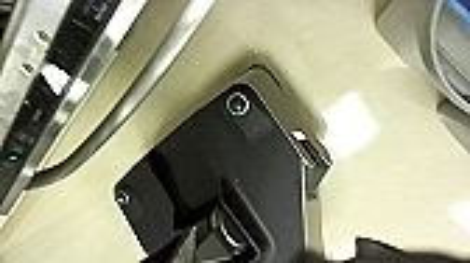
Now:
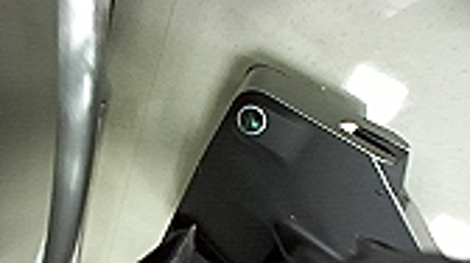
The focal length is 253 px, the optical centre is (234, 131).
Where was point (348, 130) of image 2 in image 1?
[296, 136]
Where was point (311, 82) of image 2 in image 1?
[293, 95]
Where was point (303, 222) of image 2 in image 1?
[242, 185]
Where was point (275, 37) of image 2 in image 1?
[282, 49]
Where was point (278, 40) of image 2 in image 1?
[283, 52]
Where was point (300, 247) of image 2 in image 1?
[232, 199]
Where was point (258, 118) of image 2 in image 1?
[241, 105]
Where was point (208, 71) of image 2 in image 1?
[222, 50]
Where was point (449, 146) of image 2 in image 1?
[364, 179]
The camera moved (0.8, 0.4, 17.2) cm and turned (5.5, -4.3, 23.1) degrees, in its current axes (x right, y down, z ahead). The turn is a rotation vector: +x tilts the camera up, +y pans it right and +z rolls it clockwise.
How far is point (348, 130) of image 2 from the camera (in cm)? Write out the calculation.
In image 1: (296, 136)
Lens distortion: small
Corrected for the turn = (296, 136) rotated by (-5.5, 4.3, -23.1) degrees = (318, 131)
Shift in x = 318 − 348 = -30 px
Pixels from centre = 318 − 234 = 84 px
Depth = (focal length × move right − pixels from centre × move ahead) / shift = (253 × 0.8 − 84 × 17.2) / (-30) = (202.4 − 1444.8) / (-30) = -1242.4 / (-30) = 41.4 cm
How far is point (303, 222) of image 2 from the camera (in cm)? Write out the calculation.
In image 1: (242, 185)
Lens distortion: small
Corrected for the turn = (242, 185) rotated by (-5.5, 4.3, -23.1) degrees = (287, 199)
Shift in y = 199 − 222 = -23 px
Pixels from centre = 199 − 131 = 68 px
Depth = (focal length × move down − pixels from centre × move ahead) / shift = (253 × 0.4 − 68 × 17.2) / (-23) = (101.2 − 1169.6) / (-23) = -1068.4 / (-23) = 46.5 cm
